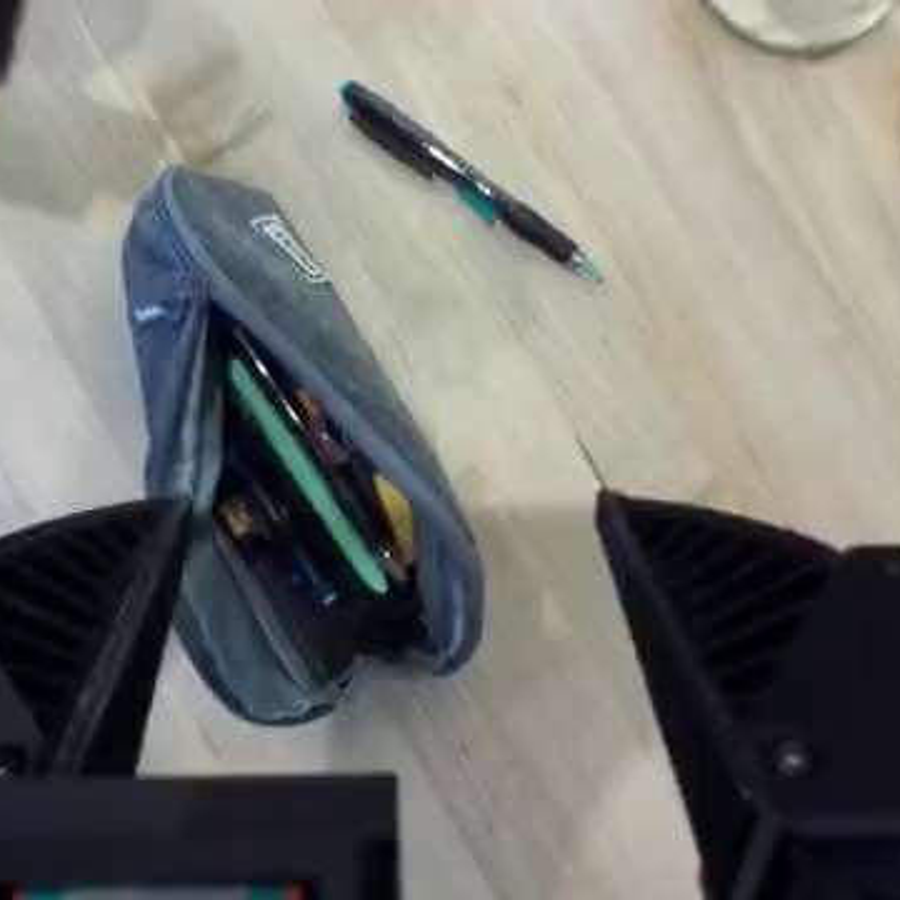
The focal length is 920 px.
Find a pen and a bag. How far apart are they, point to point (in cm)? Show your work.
Pen: at (408, 141), depth ≈ 41.2 cm
Bag: at (226, 276), depth ≈ 32.3 cm
Gap in the image plane ≈ 10.2 cm
Depth gap = 41.2 − 32.3 = 8.9 cm
Straight-line distance = √(gap in the image plane² + depth gap²) = √(10.2² + 8.9²) = 13.5 cm
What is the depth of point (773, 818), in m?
0.104
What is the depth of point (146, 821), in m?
0.097
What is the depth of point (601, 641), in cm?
41.0
